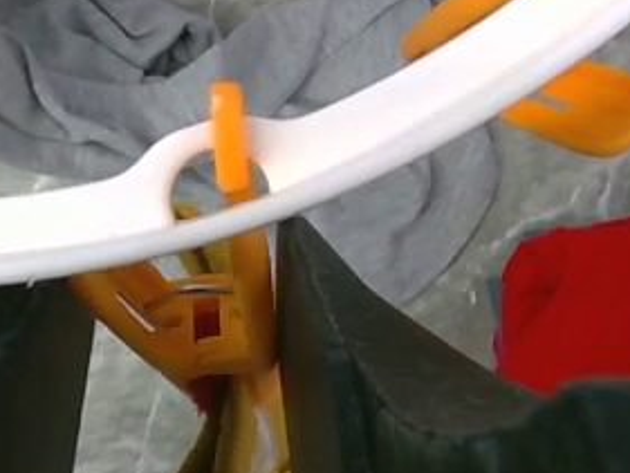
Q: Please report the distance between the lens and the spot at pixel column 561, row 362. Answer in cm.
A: About 46.3 centimeters.
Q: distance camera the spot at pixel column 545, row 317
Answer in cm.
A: Approximately 45.6 centimeters.
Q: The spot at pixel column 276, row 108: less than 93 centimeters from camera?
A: yes
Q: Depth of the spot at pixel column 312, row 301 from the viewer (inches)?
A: I'd estimate 4.2 inches.
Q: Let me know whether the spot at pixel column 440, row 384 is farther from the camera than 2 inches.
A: yes
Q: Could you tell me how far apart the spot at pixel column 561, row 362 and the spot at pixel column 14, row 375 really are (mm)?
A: Close to 405 millimeters.
